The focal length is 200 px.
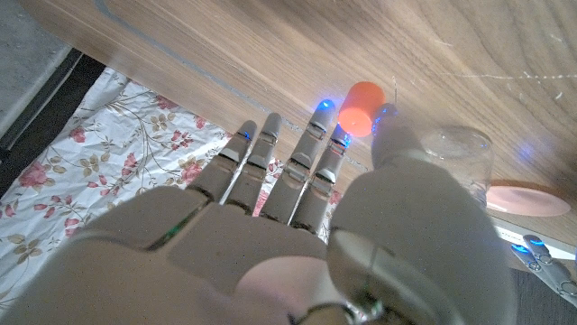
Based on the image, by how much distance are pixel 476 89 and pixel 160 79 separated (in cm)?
52.7

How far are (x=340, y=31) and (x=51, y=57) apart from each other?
685 millimetres

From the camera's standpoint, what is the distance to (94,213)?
482mm

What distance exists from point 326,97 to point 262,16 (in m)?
0.12

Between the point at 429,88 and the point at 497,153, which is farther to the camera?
the point at 497,153

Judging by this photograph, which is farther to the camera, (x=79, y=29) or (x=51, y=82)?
(x=51, y=82)

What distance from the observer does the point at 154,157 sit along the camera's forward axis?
53.2 centimetres

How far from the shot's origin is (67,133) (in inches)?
18.70

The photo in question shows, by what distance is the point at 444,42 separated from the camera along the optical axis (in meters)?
0.15

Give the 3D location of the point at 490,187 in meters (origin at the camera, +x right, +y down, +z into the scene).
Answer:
(0.285, 0.023, 0.289)

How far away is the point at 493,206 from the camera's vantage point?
1.089 feet

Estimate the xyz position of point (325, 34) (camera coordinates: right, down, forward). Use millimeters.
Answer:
(31, -116, 188)

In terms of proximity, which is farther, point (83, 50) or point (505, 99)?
point (83, 50)

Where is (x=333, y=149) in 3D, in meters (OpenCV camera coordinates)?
(0.028, -0.013, 0.136)

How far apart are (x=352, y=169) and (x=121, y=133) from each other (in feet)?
1.91

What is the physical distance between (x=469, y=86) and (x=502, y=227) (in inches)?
14.45

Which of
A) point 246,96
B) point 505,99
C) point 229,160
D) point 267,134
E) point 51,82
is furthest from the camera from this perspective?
point 51,82

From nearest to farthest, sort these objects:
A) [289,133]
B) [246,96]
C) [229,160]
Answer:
[229,160] → [246,96] → [289,133]

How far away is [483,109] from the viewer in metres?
0.19

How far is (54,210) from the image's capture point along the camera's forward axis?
460 mm

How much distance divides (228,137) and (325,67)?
0.43 meters

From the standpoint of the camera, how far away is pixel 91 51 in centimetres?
44.3

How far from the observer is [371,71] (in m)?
0.20
